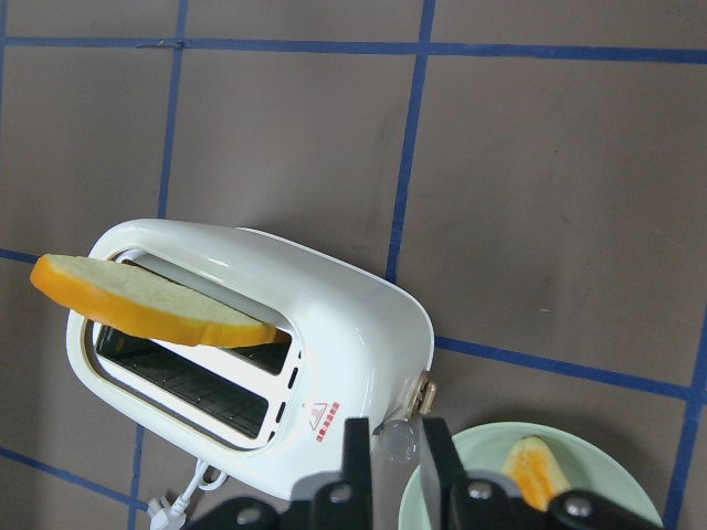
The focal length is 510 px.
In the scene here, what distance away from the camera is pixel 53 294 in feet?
0.802

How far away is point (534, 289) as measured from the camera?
15.91 inches

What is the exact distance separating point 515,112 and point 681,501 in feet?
1.041

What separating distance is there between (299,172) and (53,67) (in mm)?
321

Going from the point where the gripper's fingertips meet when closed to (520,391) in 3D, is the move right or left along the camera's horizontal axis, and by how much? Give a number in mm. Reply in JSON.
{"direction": "right", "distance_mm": 120}

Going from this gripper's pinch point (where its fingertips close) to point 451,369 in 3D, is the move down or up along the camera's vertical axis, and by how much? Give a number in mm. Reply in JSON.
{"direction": "down", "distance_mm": 29}

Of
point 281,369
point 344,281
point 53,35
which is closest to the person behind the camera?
point 281,369

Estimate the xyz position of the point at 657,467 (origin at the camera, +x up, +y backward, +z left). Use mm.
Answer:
(-151, -380, -224)

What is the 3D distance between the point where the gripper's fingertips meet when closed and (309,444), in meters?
0.141

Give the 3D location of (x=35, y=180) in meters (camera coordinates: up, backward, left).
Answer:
(0.095, -0.573, 0.358)

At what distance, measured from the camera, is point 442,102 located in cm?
42.1

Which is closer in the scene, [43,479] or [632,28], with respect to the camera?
[632,28]

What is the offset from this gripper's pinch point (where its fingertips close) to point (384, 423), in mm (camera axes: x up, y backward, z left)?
(-34, -138, -5)

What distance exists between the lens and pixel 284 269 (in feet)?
1.023

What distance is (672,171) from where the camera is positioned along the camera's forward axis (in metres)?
0.369

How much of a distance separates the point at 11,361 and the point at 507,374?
0.561 m

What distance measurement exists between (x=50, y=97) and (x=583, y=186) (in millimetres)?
549

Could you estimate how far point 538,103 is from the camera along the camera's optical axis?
39.6 centimetres

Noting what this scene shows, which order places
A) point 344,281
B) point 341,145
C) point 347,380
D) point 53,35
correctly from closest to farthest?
point 347,380 → point 344,281 → point 341,145 → point 53,35

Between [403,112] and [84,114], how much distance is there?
1.145ft

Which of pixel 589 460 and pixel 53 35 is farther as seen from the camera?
pixel 53 35

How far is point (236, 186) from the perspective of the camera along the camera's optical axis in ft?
1.601

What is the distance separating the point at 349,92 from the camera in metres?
0.446

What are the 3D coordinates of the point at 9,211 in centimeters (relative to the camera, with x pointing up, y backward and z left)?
(6.2, -59.0, 39.9)

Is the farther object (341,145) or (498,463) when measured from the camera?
(341,145)

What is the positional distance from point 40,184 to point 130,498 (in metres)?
0.358

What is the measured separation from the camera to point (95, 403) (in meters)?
0.562
